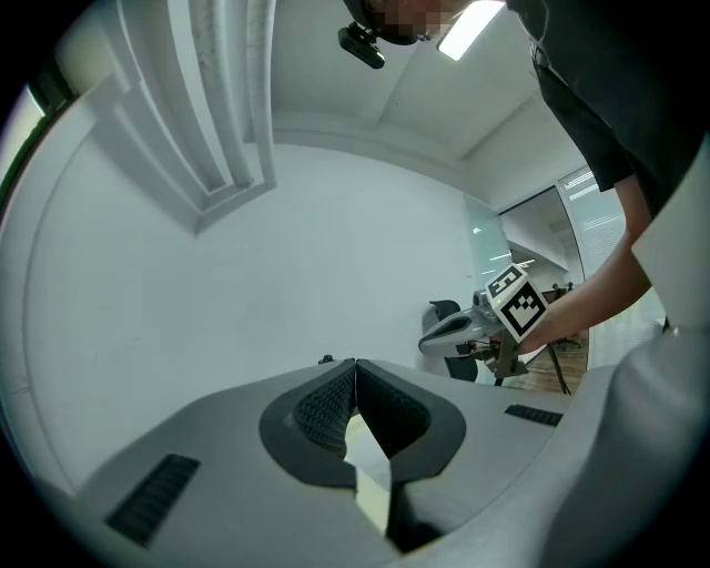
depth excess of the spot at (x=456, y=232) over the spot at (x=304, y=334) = 20 inches
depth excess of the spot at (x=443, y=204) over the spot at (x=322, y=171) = 13 inches
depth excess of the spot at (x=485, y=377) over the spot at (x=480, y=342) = 45 inches
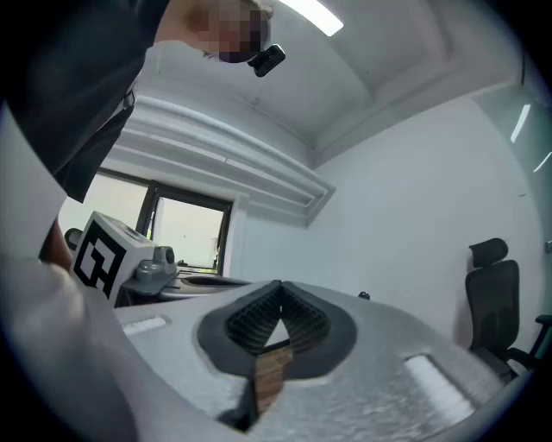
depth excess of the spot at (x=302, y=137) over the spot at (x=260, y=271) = 24 inches
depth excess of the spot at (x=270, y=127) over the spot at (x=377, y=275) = 29 inches
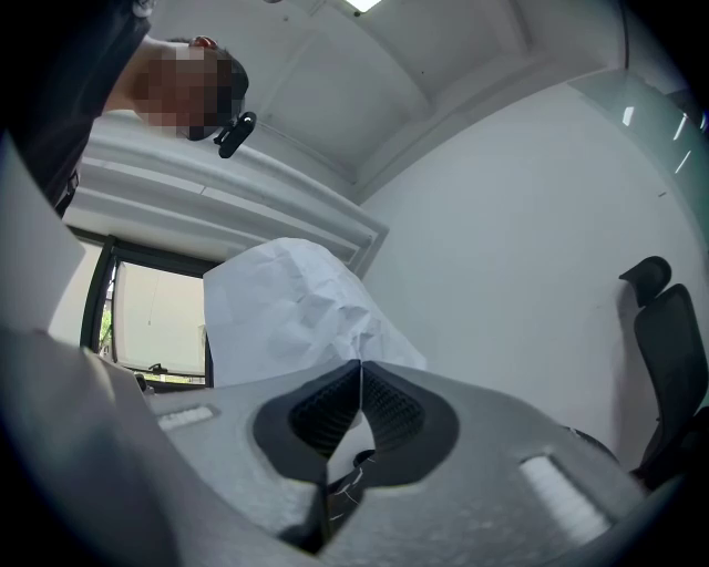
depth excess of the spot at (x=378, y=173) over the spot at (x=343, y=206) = 19 inches
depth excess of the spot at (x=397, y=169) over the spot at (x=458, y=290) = 18 inches
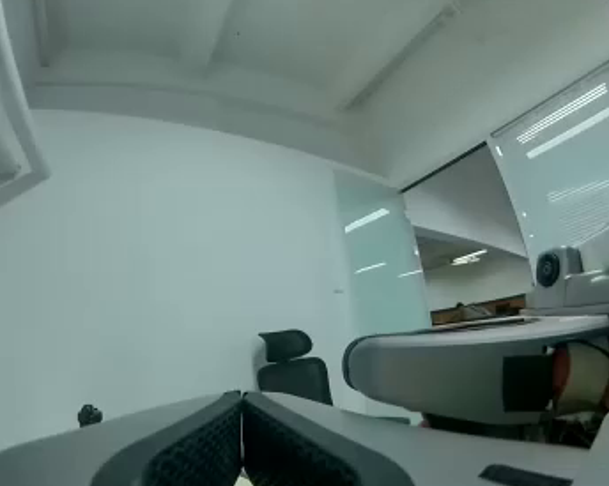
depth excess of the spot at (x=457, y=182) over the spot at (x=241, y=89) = 47 inches
